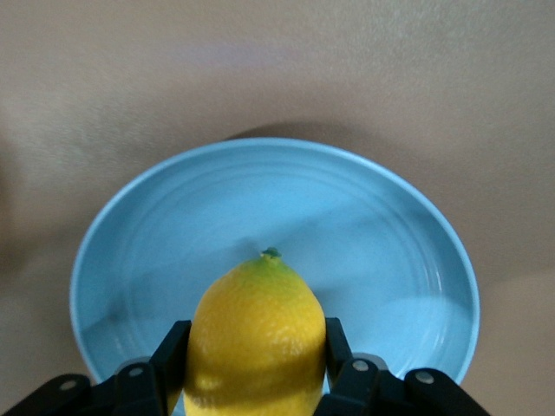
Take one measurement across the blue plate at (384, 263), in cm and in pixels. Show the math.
Real size ≈ 18.5 cm
Edges: (76, 259), (468, 260)
Apparent size = √((468 − 76)² + (260 − 259)²) = 392 px
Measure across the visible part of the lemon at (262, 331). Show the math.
Real size ≈ 5.4 cm
Edges: (191, 331), (324, 331)
Apparent size = 324 − 191 = 133 px
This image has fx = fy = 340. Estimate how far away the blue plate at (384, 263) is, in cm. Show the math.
Distance = focal length × real size ÷ apparent size = 340 × 18.5 ÷ 392 = 16.0 cm
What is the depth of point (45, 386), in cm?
10.3
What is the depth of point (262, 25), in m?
0.15
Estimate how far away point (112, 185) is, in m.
0.18
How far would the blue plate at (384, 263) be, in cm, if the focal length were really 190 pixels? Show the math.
Distance = focal length × real size ÷ apparent size = 190 × 18.5 ÷ 392 = 9.0 cm
